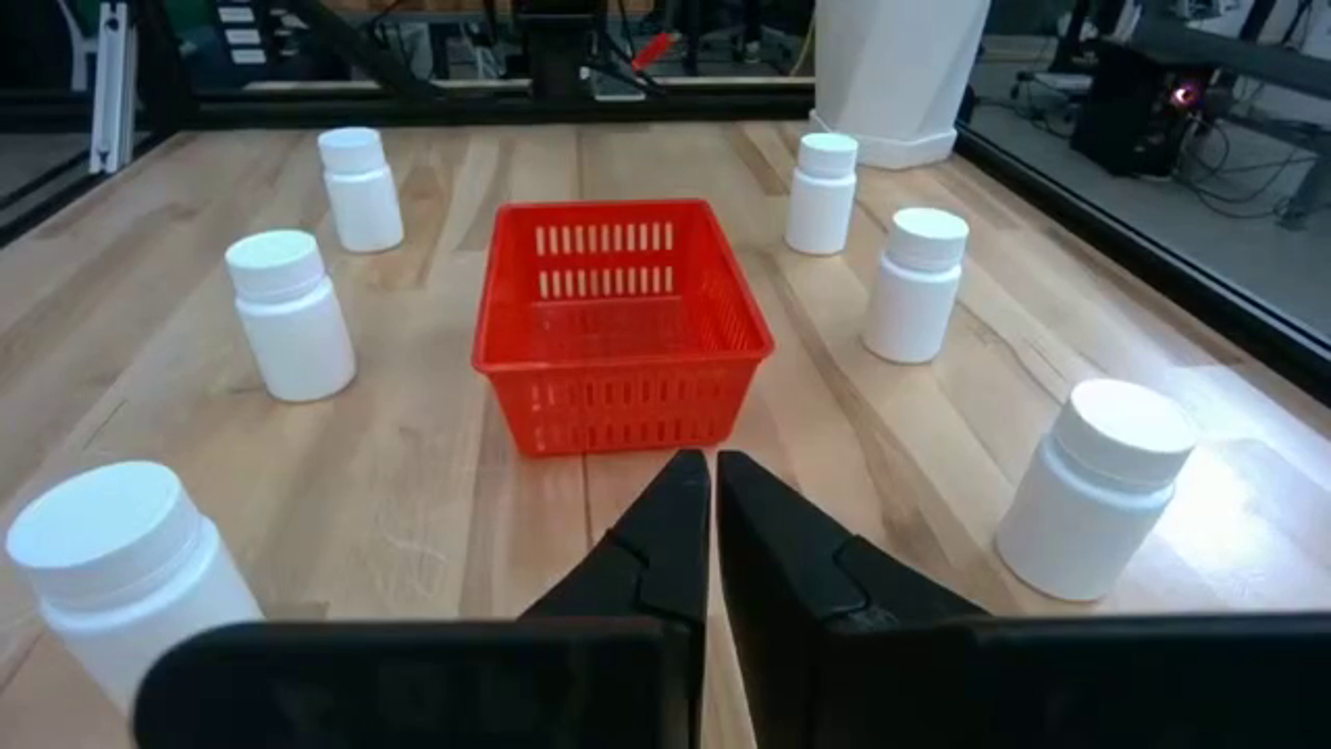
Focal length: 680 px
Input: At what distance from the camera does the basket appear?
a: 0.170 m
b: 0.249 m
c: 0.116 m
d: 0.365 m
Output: d: 0.365 m
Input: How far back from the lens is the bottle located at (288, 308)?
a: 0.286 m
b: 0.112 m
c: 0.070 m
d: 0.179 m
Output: a: 0.286 m
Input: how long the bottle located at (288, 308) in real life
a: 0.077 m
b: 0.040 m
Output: a: 0.077 m
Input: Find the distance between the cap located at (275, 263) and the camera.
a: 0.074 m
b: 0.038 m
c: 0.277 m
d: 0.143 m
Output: c: 0.277 m
